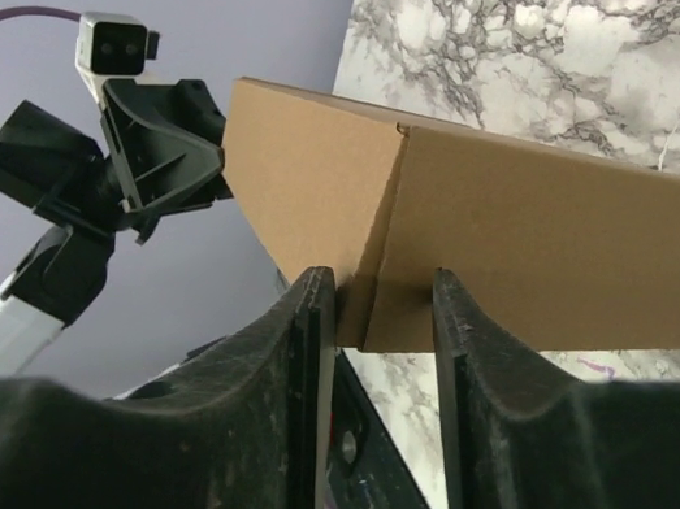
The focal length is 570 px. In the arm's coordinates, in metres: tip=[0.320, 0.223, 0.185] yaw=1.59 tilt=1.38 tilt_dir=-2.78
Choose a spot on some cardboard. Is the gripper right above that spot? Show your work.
Cardboard: at (611, 255)
Spot straight below the gripper: (578, 296)
Offset right in the image ≈ 0.012 m
Offset up in the image ≈ 0.012 m
Image right, in the arm's axes = (cos(yaw), sin(yaw)) = (cos(1.59), sin(1.59)) = (-0.019, 1.000)
Image up, in the arm's axes = (-sin(yaw), cos(yaw)) = (-1.000, -0.019)
Move = offset right × image right + offset up × image up = 0.012 × (-0.019, 1.000) + 0.012 × (-1.000, -0.019) = (-0.012, 0.012) m
Target = tip + move = (0.320, 0.223) + (-0.012, 0.012) = (0.308, 0.235) m
Distance to move = √((-0.012)² + 0.012²) = 0.017 m
Lined up (within 0.02 m)? 0.017 < 0.02, so yes
